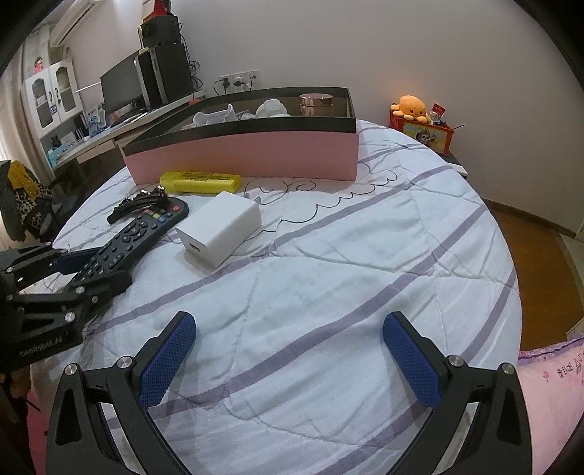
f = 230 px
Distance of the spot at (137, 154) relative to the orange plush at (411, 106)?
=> 44.1 inches
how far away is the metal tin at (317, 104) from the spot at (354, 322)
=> 10.4 inches
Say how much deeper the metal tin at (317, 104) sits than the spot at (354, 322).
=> 5.5 inches
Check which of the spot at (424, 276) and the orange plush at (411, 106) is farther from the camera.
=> The orange plush at (411, 106)
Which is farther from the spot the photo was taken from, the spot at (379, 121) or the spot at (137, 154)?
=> The spot at (379, 121)
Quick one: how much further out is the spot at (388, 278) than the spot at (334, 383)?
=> 1.3 inches
